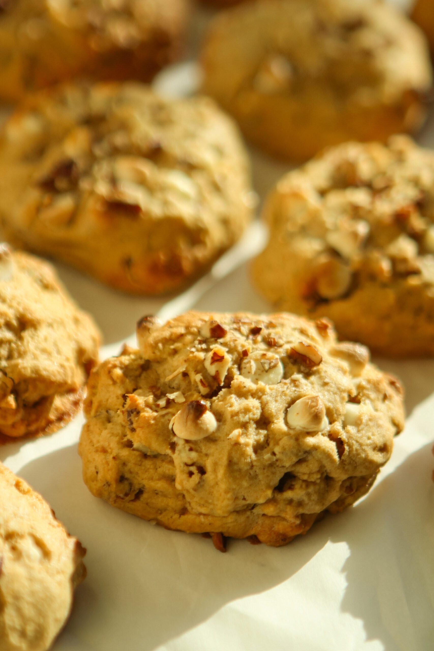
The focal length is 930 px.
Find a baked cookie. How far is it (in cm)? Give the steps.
Location: (237, 424)
Opposite edges: (81, 434), (401, 416)
Apparent size = sqrt((401 - 81)^2 + (434 - 416)^2) = 321 px
True size ≈ 6.3 cm
Distance from the camera = focal length * true size / apparent size = 930 * 6.3 / 321 = 18.3 cm
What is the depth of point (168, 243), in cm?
22.7
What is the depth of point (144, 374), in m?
0.190
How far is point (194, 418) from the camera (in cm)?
17.5
